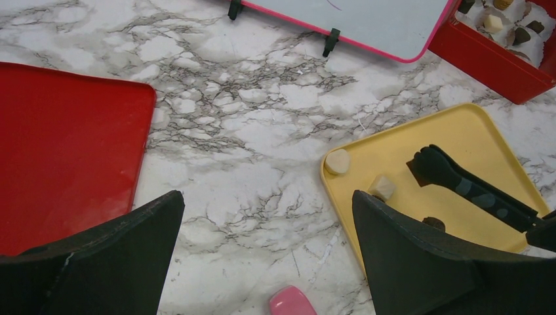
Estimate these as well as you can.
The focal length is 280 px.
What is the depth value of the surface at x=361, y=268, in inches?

13.5 inches

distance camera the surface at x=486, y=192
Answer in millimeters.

284 millimeters

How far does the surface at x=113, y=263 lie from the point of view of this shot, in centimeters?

8.6 centimeters

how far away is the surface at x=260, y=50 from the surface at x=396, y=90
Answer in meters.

0.221 meters

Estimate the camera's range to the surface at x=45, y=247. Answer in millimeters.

76 millimeters

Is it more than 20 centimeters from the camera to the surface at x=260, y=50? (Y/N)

Y

